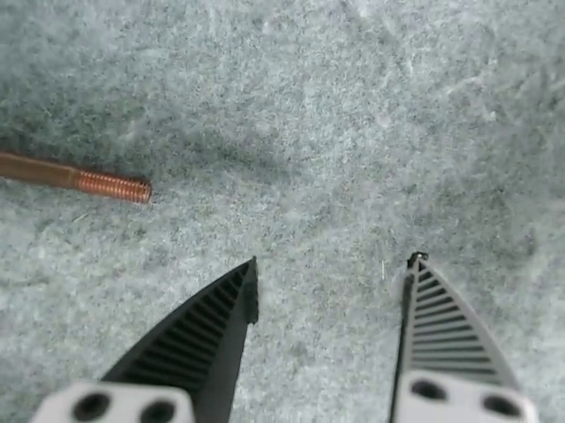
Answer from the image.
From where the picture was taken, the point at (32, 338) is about 7 in away.
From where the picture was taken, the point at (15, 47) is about 6 in away.
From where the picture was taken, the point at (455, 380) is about 3 in away.
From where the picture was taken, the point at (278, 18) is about 7 in away.
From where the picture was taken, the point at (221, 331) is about 4 in away.
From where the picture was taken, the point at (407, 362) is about 3 in away.
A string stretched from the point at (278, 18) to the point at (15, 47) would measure 4 in.
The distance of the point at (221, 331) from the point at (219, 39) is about 5 in.
